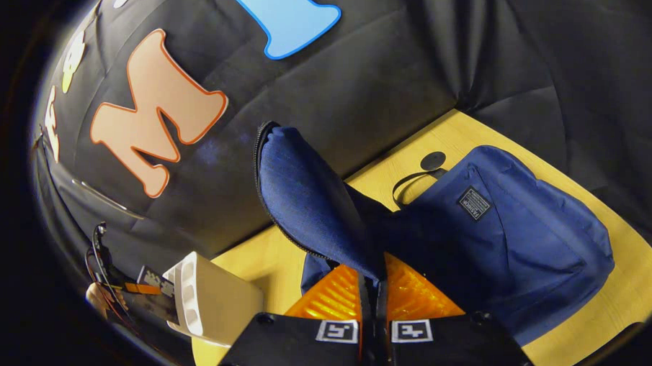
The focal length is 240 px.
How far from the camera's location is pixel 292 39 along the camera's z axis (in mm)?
343

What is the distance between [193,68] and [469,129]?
60.7cm

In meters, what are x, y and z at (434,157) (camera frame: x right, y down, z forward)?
(0.226, -0.060, 0.445)

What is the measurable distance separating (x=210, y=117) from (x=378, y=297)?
0.464 meters

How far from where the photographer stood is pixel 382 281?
10.3cm

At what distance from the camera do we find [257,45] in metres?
0.344

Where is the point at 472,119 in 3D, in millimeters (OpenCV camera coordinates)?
(339, -166, 440)

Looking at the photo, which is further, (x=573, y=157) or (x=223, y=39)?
(x=573, y=157)

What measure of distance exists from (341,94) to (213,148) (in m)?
0.303

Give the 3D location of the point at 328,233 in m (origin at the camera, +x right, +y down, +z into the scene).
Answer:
(0.000, 0.029, 0.114)

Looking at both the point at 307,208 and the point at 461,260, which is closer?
the point at 307,208

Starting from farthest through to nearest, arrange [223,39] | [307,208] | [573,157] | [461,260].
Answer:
[573,157], [223,39], [461,260], [307,208]

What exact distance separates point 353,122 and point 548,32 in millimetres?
535

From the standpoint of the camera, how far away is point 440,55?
0.368 meters

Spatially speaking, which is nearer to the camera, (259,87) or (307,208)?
(307,208)

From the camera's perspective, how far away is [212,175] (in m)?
0.505

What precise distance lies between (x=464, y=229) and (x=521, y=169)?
4.38 inches

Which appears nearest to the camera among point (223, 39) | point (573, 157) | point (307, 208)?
point (307, 208)

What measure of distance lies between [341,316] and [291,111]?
1.385ft

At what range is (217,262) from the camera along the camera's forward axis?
74.4 cm

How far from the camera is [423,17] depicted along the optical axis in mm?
313

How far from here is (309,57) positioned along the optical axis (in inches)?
14.43

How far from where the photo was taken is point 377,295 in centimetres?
9.4
